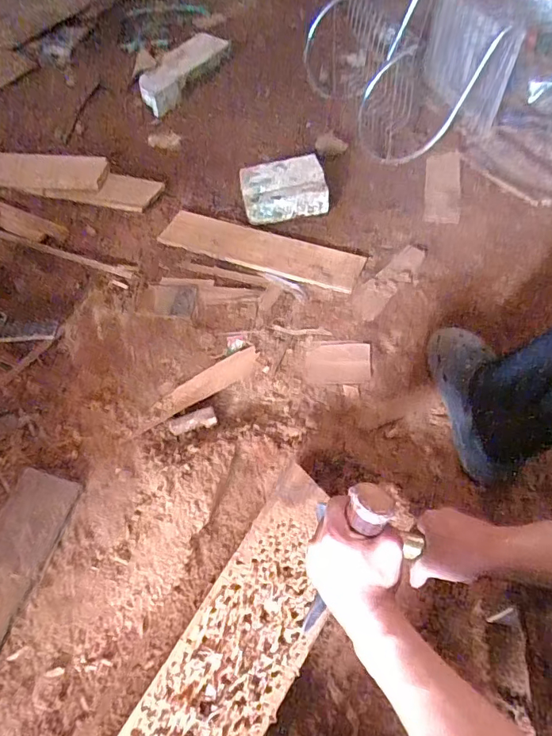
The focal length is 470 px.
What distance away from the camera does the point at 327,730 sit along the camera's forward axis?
49.9 cm

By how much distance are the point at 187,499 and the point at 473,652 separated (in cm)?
39.2

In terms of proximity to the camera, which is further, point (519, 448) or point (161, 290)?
point (161, 290)

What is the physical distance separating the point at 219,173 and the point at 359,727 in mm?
1037

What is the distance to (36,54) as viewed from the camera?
1.46 metres

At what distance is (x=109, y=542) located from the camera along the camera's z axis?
60.5cm

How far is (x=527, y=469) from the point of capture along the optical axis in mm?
690

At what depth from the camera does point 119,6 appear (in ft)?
5.97

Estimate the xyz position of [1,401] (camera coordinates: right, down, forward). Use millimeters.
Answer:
(-446, 55, 761)

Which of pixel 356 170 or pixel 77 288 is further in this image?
pixel 356 170

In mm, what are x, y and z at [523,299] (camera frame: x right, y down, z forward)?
(472, -131, 896)

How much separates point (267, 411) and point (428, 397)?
0.27m

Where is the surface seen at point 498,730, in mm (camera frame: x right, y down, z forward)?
(140, 227, 294)

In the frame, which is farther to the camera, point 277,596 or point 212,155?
point 212,155

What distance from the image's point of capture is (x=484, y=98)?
1.15m

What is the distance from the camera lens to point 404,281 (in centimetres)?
87.5

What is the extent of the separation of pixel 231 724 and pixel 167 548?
20.4cm

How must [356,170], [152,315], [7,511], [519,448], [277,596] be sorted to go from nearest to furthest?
[277,596], [7,511], [519,448], [152,315], [356,170]

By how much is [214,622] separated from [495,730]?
1.010 ft

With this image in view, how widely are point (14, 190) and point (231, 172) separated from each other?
48.8 cm

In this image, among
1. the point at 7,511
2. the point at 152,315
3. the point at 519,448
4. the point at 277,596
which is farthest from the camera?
the point at 152,315

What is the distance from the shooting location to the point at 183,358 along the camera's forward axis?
31.54 inches

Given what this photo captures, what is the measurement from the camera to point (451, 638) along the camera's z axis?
0.56 meters
